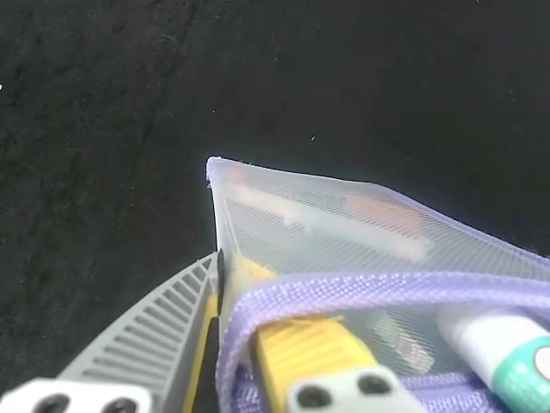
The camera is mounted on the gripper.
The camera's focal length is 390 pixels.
Seen from the camera, the dark tabletop at pixel (130, 86) lies at a depth of 302 millimetres.
Seen from the camera, the surface at (104, 140) lies at a depth of 295 millimetres.
Seen from the camera, the surface at (315, 372) lies at a depth of 84 millimetres.
